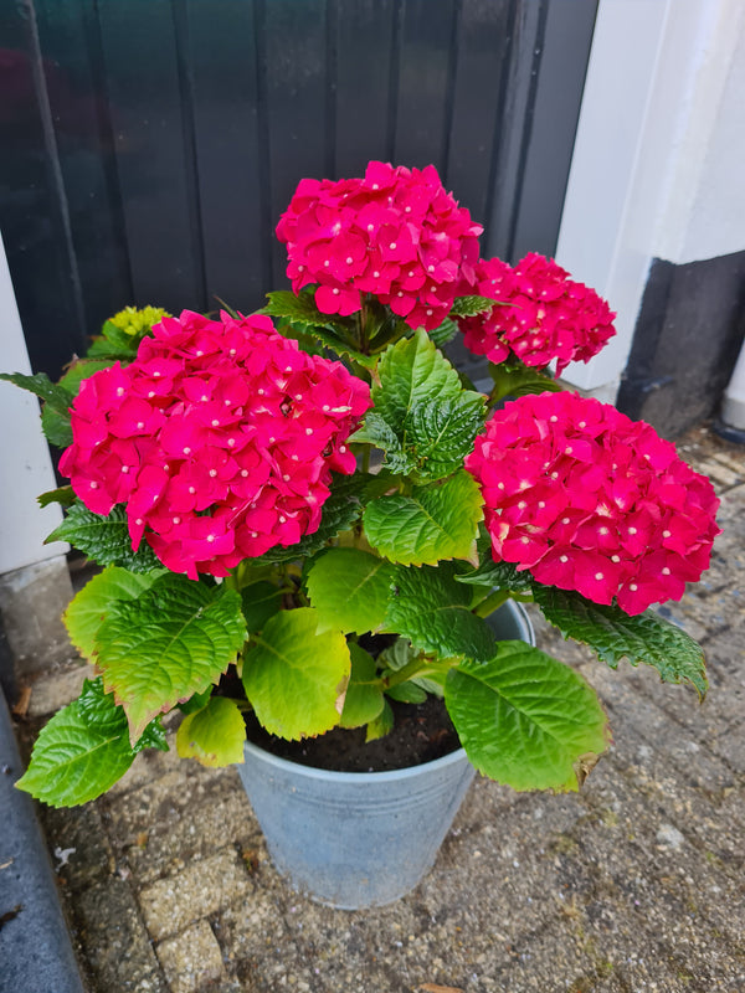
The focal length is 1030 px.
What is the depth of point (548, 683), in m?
0.76
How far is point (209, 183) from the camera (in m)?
1.09
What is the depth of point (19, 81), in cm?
92.6
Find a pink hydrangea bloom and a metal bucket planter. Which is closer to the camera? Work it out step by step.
Pink hydrangea bloom: at (214, 440), depth: about 61.5 cm
Metal bucket planter: at (361, 816), depth: about 82.9 cm
Depths: 61.5 < 82.9
Closer: pink hydrangea bloom
